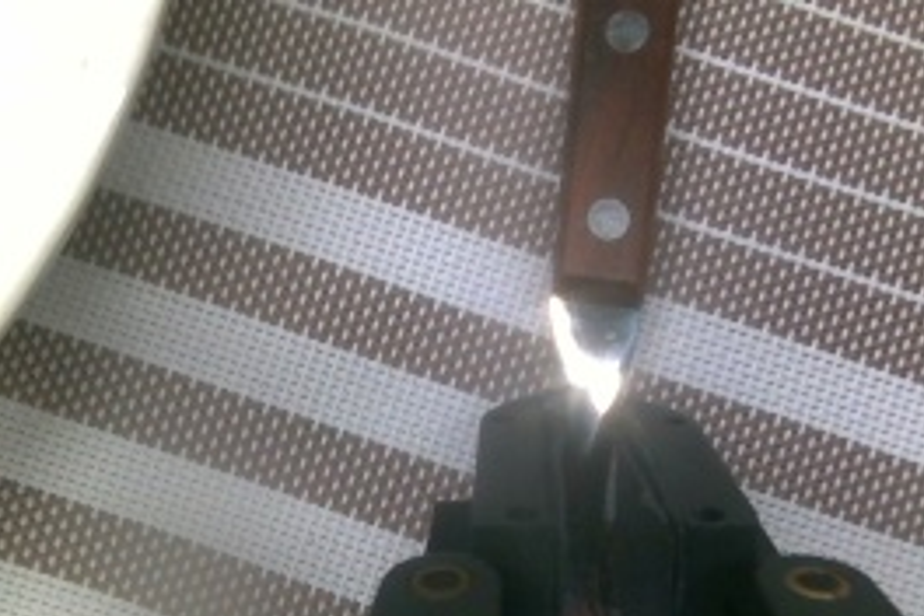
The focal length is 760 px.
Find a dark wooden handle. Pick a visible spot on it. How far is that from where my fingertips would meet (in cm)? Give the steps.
Where the fingertips would meet: at (573, 463), depth ≈ 11.2 cm
Dark wooden handle: at (589, 253), depth ≈ 9.1 cm
Forward = object depth − fingertip depth = 9.1 − 11.2 = -2.1 cm
Right of the fingertips ≈ 0.0 cm
Down from the fingertips ≈ -2.6 cm
Straight-line distance = √(forward² + right² + down²) = √((-2.1)² + 0.0² + (-2.6)²) = 3.3 cm
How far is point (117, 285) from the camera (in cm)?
11.2
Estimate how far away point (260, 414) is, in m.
0.111
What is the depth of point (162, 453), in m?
0.110
